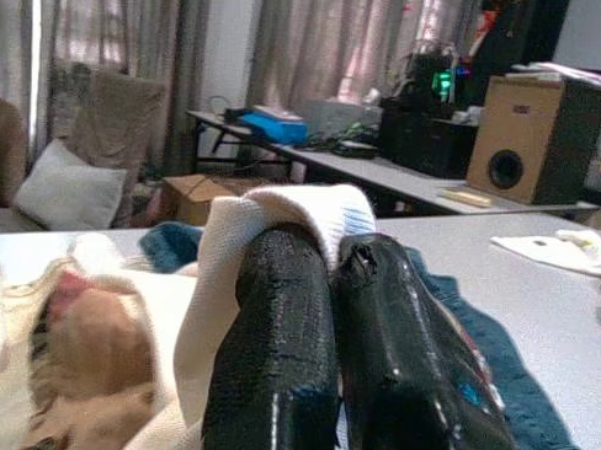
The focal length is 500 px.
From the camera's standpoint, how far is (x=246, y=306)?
7.0cm

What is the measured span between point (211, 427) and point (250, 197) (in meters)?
0.04

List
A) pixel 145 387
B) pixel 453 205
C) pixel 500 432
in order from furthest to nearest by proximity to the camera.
1. pixel 453 205
2. pixel 145 387
3. pixel 500 432

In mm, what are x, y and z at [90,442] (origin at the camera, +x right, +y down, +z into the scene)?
(-79, 81, 187)

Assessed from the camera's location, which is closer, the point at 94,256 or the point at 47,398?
the point at 47,398

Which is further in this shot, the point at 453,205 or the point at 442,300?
the point at 453,205

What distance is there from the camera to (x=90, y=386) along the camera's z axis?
0.703 ft

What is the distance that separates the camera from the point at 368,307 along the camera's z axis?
2.74 inches

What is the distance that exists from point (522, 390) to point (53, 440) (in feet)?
1.08

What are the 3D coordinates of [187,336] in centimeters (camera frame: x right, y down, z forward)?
(-2.5, 2.5, 11.1)

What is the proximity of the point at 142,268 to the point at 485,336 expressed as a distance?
309 millimetres

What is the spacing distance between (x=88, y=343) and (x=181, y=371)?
0.391 feet

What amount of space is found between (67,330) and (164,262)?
21.8 cm

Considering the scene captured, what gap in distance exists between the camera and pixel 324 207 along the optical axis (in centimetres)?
9.0

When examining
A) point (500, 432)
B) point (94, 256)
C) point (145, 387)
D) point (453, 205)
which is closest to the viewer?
point (500, 432)

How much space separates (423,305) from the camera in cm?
7.1

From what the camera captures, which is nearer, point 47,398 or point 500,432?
point 500,432

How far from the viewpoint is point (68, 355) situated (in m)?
0.22

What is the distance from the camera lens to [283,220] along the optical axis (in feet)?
0.30

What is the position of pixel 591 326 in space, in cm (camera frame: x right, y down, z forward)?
(35.6, 12.4, 62.1)

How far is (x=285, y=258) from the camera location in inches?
3.08

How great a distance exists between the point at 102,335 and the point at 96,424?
3.8 cm

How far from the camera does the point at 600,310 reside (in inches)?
27.12
